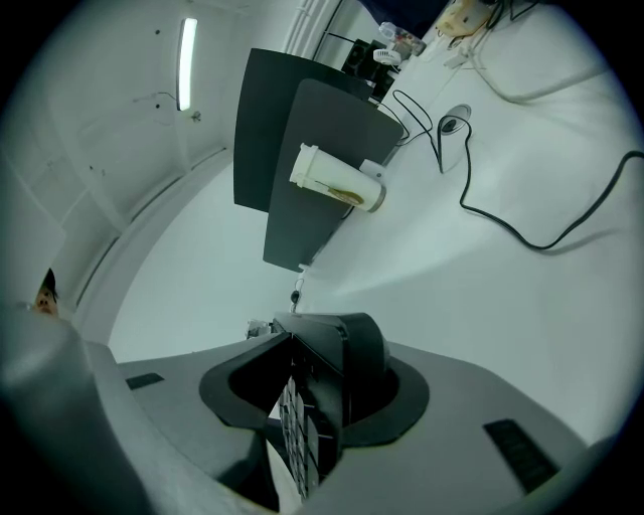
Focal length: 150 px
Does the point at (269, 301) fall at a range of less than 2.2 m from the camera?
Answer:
yes
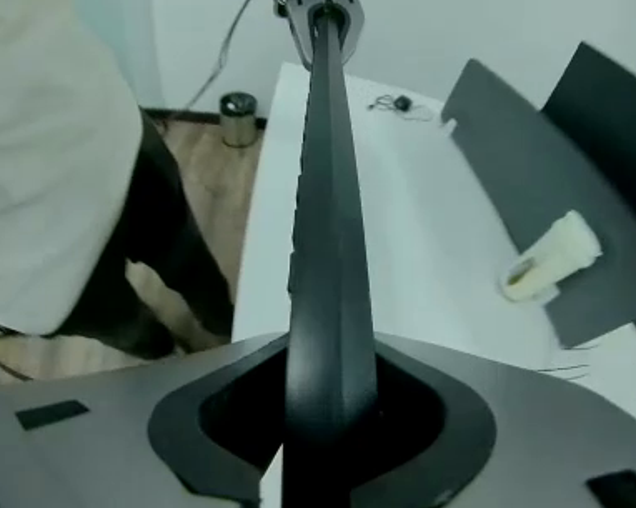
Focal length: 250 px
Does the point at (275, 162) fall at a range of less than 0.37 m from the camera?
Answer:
no
